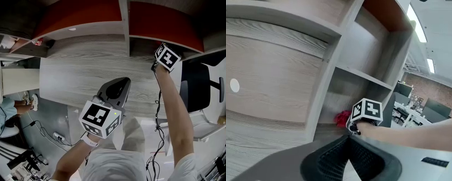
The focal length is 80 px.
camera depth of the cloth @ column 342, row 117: 40.0 cm
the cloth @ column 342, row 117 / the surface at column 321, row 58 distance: 28.2 cm
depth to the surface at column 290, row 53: 23.6 cm
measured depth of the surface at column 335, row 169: 7.0 cm
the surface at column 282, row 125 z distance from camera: 28.5 cm
